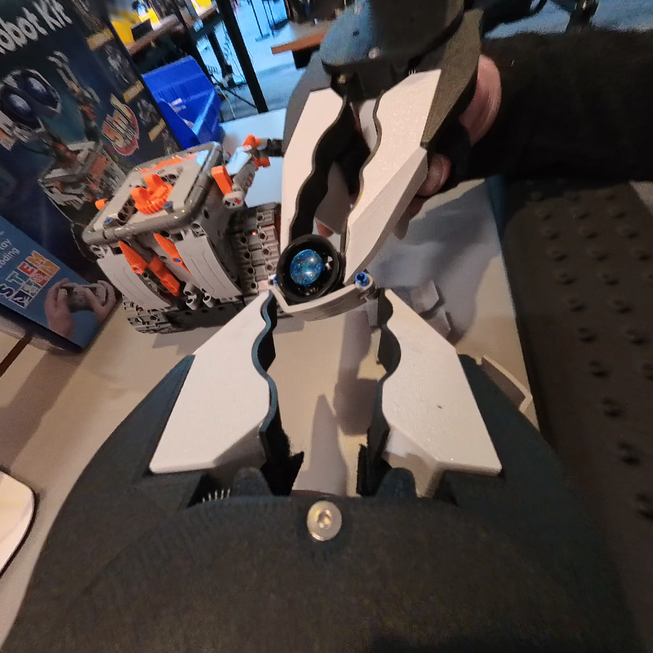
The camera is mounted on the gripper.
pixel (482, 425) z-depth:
7.0 cm
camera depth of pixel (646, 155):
21.0 cm
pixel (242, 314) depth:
11.1 cm
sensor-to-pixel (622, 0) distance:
208.6 cm
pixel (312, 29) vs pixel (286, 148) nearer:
pixel (286, 148)
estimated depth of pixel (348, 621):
4.0 cm
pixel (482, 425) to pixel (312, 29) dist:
177.6 cm
